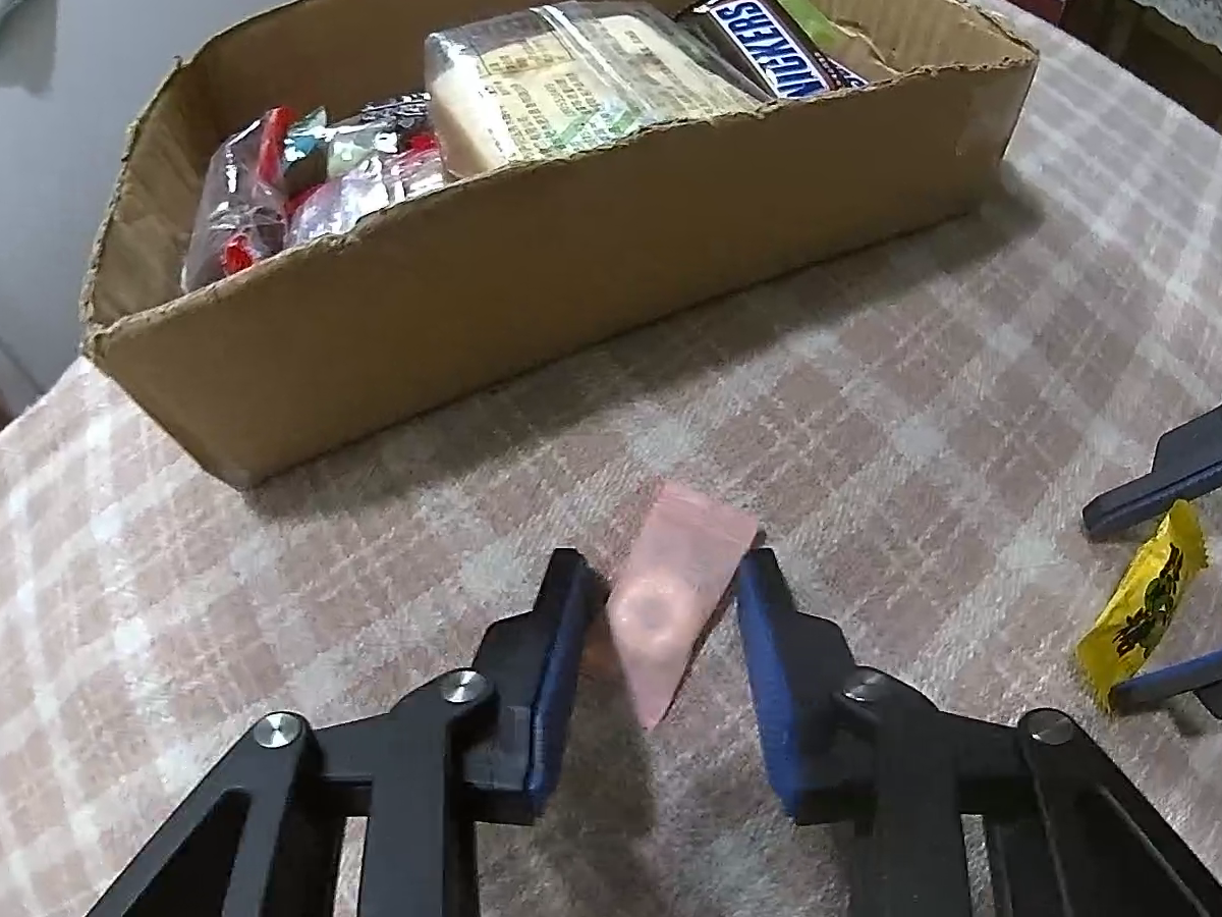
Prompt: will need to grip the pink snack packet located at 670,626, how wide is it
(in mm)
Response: 22 mm

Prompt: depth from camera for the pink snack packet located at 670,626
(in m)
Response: 0.120 m

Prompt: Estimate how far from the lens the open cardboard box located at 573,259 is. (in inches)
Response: 4.9 in

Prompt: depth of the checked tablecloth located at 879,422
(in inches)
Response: 5.8 in

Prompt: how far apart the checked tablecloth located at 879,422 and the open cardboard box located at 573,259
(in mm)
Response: 82 mm

